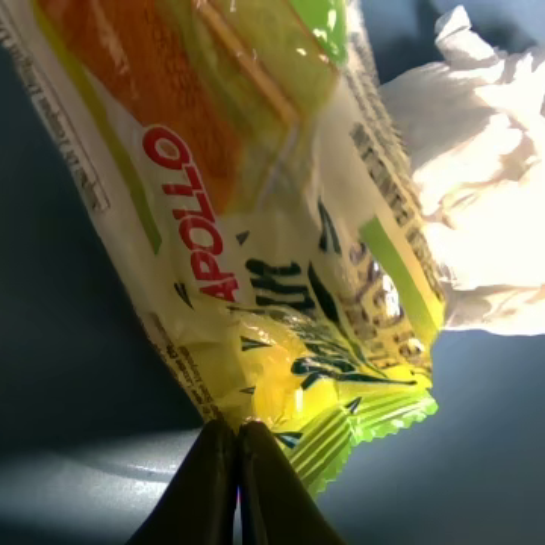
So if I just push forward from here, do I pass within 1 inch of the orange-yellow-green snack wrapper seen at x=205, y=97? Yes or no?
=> no
